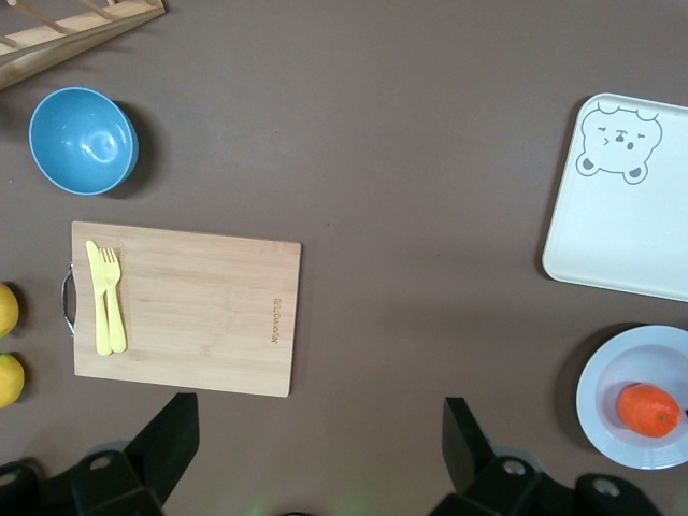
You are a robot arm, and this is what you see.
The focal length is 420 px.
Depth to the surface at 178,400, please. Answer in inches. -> around 5.6 in
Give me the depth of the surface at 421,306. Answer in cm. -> around 62.5 cm
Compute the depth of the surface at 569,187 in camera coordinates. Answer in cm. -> around 59.0 cm
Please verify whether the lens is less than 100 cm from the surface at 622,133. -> yes
